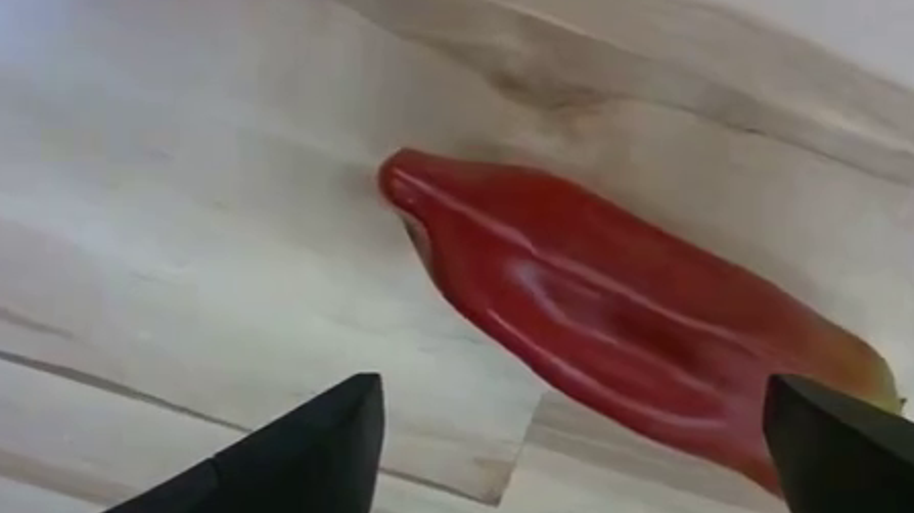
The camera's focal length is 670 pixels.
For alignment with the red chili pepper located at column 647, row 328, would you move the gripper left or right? Right.
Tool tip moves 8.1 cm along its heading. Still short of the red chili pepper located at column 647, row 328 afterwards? no
